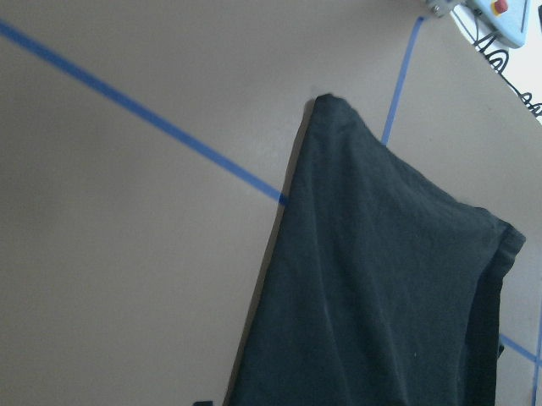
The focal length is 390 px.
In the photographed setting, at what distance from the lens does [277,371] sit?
0.310 meters

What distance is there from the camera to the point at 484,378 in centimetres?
47.7

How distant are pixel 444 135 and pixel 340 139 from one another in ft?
0.642

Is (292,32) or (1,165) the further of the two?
(292,32)

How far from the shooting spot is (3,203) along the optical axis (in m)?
0.225

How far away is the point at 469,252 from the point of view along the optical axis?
1.588ft

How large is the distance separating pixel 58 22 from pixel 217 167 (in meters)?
0.139

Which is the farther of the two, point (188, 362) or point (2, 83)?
point (188, 362)

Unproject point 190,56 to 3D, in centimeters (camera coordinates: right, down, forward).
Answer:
(-6.2, -11.3, 29.9)

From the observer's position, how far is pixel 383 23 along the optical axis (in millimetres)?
450

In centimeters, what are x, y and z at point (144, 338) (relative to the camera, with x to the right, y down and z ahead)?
(-8.5, 8.9, 26.2)

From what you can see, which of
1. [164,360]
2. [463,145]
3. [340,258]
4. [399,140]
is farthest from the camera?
[463,145]

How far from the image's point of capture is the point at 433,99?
0.495m

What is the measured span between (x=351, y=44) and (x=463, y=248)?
10.80 inches

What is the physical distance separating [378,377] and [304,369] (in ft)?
0.266

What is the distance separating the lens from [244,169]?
32.0 cm

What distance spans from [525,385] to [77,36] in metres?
0.654

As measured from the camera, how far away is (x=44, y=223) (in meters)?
0.236

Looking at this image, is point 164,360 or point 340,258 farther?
point 340,258

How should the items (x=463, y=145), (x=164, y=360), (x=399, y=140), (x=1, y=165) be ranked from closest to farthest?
(x=1, y=165), (x=164, y=360), (x=399, y=140), (x=463, y=145)

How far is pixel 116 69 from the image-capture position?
0.869 ft

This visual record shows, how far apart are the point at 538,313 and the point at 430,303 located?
0.254 m

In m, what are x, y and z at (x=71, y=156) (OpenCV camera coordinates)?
(-0.124, -0.031, 0.244)
